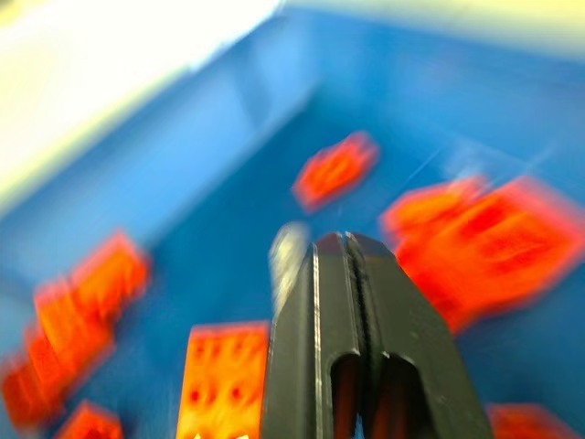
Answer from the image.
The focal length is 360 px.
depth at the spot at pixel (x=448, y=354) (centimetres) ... 6
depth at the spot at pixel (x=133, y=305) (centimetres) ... 17
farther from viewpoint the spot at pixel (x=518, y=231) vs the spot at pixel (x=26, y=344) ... spot at pixel (x=26, y=344)
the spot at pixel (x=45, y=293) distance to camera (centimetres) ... 16
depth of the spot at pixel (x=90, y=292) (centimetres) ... 17
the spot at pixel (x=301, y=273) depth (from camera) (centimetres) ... 8
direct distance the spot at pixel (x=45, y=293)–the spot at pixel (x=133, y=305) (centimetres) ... 4
